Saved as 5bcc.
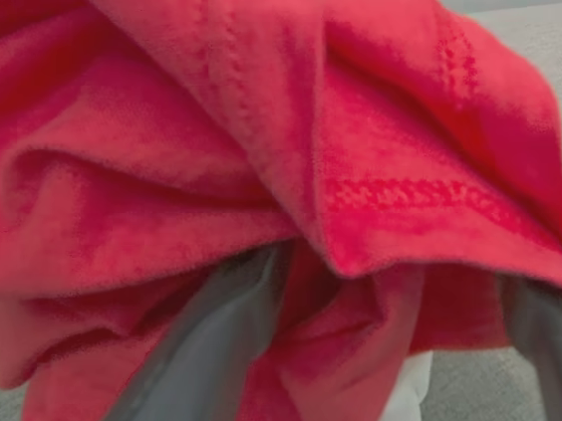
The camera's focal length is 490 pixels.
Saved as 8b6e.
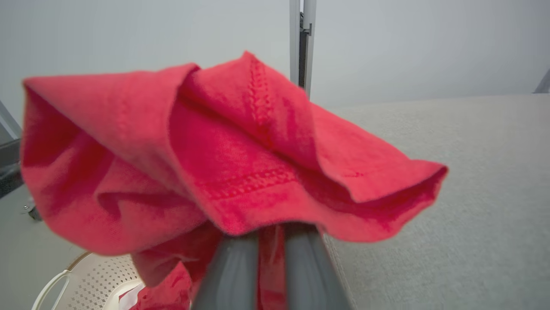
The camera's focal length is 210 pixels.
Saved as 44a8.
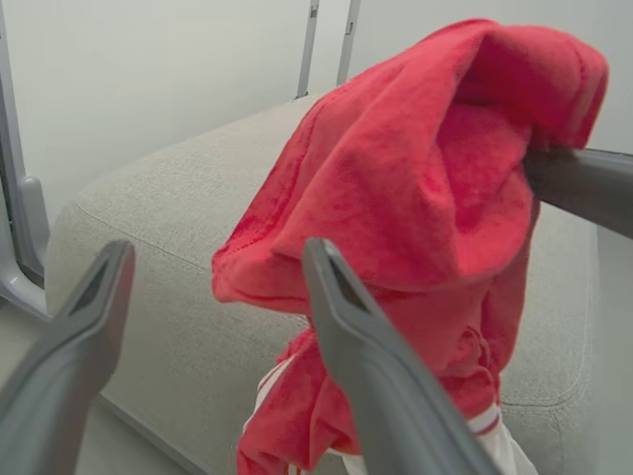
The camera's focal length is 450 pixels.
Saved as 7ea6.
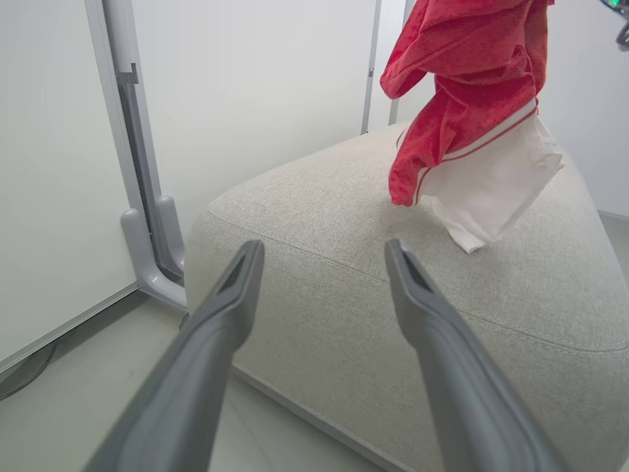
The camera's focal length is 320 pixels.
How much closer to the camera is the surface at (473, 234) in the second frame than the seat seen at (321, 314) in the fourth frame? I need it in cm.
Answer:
13.5 cm
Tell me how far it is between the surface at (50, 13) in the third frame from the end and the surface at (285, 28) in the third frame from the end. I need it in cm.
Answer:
64.1 cm
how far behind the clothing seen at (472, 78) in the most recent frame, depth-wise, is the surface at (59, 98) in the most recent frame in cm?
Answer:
24.9 cm
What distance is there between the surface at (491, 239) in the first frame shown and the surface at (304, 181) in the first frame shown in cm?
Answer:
3.3 cm
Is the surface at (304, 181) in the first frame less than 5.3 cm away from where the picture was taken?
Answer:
No
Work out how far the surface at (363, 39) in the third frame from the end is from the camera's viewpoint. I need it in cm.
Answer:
66.5 cm
